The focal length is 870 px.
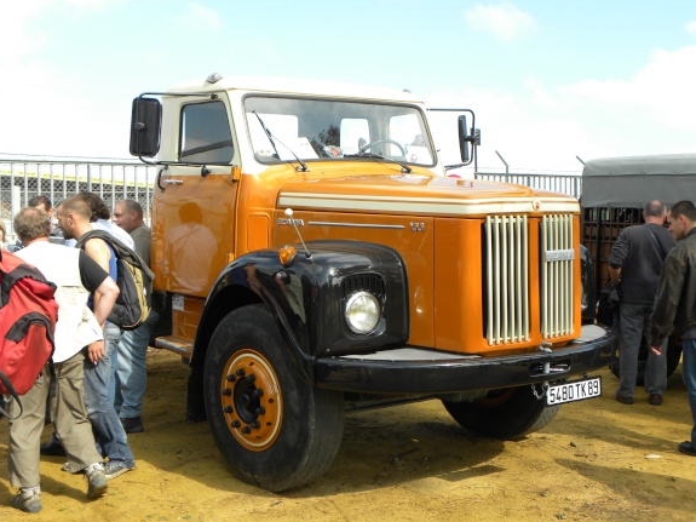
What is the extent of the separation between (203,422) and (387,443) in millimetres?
1496

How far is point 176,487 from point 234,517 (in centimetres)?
67

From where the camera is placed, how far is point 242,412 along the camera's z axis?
5137 mm

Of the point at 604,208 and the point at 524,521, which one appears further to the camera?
the point at 604,208

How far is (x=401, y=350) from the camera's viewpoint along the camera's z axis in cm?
476

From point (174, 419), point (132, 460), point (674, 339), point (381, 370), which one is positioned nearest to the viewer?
point (381, 370)

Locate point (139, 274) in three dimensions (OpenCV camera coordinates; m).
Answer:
(-1.36, 0.09, 5.69)

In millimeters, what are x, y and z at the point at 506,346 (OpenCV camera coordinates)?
(871, 472, 4811)

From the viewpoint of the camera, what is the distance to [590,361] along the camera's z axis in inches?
201

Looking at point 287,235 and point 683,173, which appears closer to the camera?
point 287,235

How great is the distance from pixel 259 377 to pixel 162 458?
1229mm

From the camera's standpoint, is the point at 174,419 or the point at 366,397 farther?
the point at 174,419

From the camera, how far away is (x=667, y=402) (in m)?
7.72

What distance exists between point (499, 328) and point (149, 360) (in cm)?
573

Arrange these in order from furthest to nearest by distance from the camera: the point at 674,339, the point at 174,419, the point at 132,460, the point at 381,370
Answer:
the point at 674,339 → the point at 174,419 → the point at 132,460 → the point at 381,370

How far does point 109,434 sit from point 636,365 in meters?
4.57

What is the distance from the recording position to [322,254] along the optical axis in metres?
4.77

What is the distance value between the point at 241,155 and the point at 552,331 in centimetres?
234

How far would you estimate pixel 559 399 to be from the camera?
500 cm

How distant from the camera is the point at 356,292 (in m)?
4.65

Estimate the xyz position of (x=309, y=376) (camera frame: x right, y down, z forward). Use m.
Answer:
(-0.20, 0.60, 4.59)

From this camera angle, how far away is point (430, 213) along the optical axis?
4837mm

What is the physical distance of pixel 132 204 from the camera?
6978 mm
